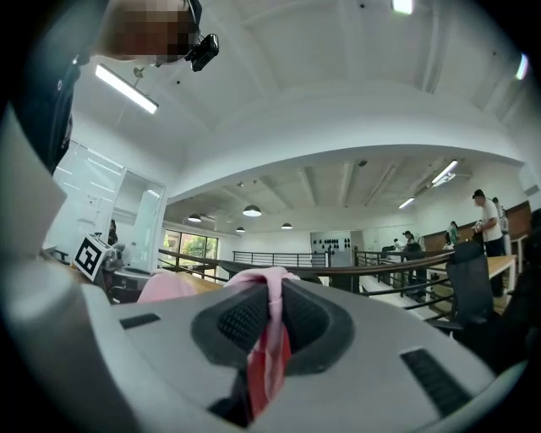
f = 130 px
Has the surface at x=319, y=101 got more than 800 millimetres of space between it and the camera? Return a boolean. True
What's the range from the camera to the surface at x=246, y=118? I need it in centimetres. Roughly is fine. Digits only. 224
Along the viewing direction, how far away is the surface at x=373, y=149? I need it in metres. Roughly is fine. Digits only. 1.09
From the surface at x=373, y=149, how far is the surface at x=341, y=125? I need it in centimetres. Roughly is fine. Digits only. 51
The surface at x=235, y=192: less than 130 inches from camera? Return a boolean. False
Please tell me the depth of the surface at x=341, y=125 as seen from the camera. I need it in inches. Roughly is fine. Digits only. 51
